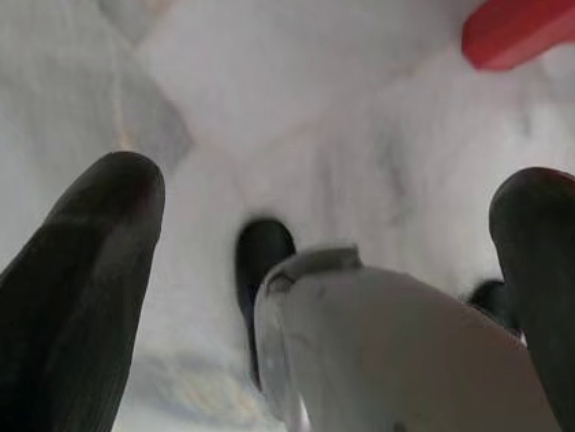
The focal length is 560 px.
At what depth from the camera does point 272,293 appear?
306 millimetres

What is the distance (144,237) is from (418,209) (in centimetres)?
58.3

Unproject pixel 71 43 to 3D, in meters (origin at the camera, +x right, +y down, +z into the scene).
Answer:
(-0.245, -0.196, 0.618)

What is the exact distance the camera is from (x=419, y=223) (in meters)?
0.651

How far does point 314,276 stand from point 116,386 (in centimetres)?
17.7

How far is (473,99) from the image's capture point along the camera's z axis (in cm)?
65.1

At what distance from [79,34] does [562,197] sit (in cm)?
63.2

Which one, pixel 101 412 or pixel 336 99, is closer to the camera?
pixel 101 412

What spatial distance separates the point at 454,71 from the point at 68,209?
636mm

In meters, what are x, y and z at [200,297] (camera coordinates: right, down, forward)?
(-0.098, 0.091, 0.633)

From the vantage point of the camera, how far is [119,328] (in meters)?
0.082

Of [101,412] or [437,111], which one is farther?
[437,111]

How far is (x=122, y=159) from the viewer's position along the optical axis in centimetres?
10.0

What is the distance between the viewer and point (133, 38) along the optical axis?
62.2 cm

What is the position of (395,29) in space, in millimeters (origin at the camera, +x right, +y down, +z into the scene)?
(128, -220, 641)

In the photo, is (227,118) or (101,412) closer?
(101,412)

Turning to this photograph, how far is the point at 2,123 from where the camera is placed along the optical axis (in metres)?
0.616

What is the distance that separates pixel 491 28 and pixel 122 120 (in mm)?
421

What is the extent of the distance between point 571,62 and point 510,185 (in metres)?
0.660

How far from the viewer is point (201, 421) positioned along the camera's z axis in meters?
0.637

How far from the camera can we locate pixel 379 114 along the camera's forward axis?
643mm
